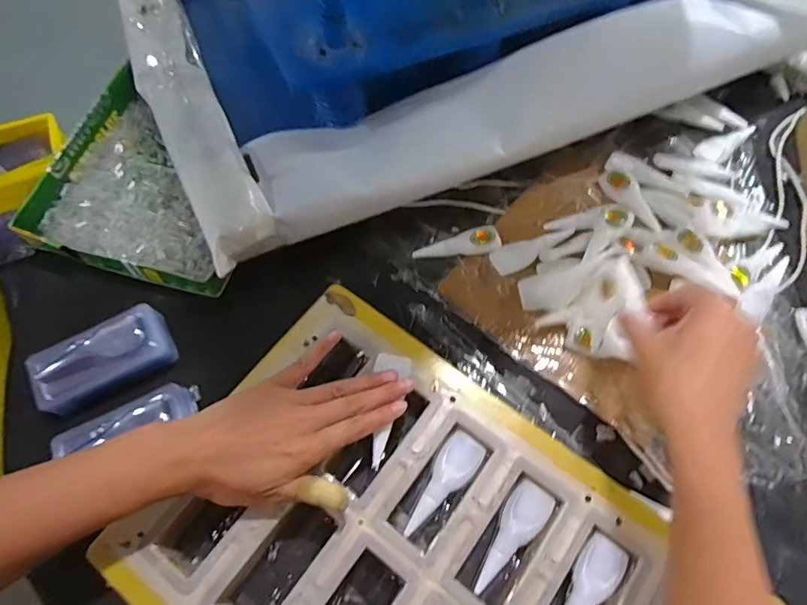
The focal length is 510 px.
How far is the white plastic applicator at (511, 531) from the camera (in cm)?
37.7
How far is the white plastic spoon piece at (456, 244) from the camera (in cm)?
50.3
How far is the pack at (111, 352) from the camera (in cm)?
44.1
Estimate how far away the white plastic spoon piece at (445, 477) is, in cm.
39.2
